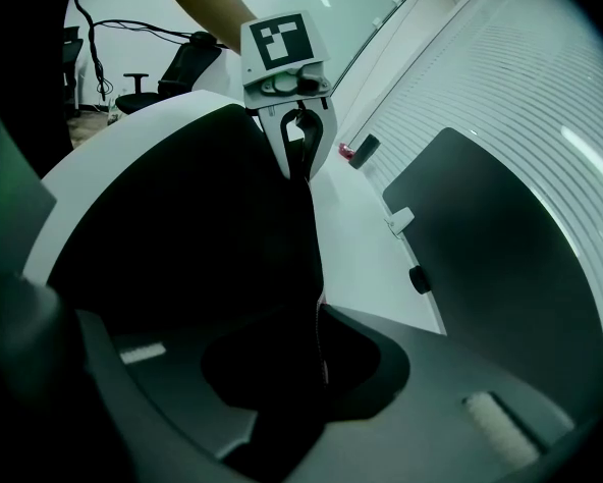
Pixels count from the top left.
Tell me the depth offset from pixel (278,116) to pixel (444,146).
~0.06 metres
how far away is pixel (452,219) from the camera in this shot
~0.20 metres
Tell me how far into the scene pixel (320,100) sits, measured from the camera.
~0.14 metres
